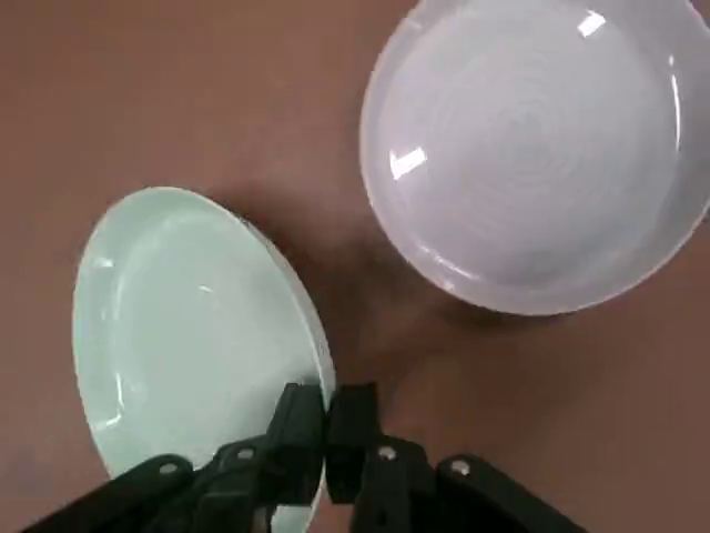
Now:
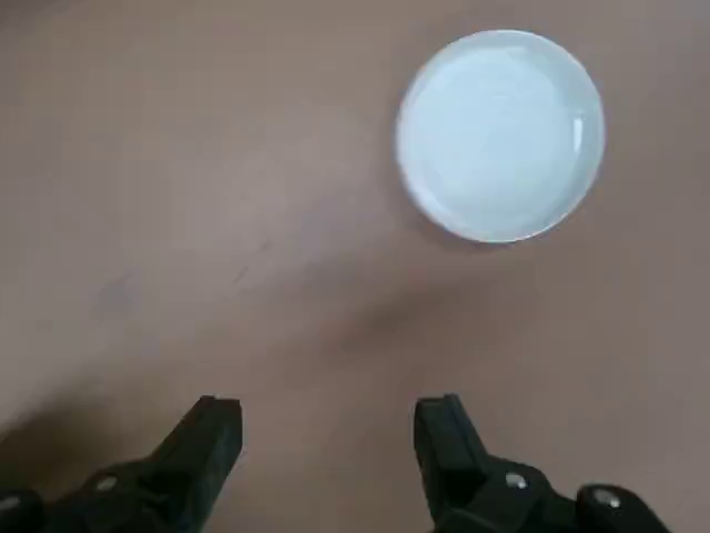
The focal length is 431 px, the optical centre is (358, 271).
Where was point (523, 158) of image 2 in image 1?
[588, 158]
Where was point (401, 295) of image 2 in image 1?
[424, 413]
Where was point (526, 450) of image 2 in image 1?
out of view
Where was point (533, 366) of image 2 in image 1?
[673, 500]
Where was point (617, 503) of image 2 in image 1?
on the gripper
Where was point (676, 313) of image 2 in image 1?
out of view
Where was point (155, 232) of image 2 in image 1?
[55, 371]
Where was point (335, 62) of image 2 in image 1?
[255, 75]
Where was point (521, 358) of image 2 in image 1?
[649, 487]
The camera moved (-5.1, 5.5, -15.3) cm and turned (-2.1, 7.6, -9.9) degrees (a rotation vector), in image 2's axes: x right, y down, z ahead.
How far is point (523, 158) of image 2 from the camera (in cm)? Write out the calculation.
Same point in image 1: (588, 158)
Lens distortion: small
With the camera's turn undone = (588, 158) rotated by (2.1, -7.6, 9.9) degrees = (537, 183)
Parallax in y = 183 − 158 = 25 px
Pixels from centre = 183 − 271 = -88 px
Depth = (focal length × move down − pixels from centre × move ahead) ÷ parallax = (431 × 5.5 − (-88) × (-15.3)) ÷ 25 = (2370.5 − 1346.4) ÷ 25 = 1024.1 ÷ 25 = 41.0 cm
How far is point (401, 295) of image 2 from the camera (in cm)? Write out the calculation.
Same point in image 1: (424, 413)
Lens distortion: small
With the camera's turn undone = (424, 413) rotated by (2.1, -7.6, 9.9) degrees = (343, 399)
Parallax in y = 399 − 295 = 104 px
Pixels from centre = 399 − 271 = 128 px
Depth = (focal length × move down − pixels from centre × move ahead) ÷ parallax = (431 × 5.5 − 128 × (-15.3)) ÷ 104 = (2370.5 − (-1958.4)) ÷ 104 = 4328.9 ÷ 104 = 41.6 cm
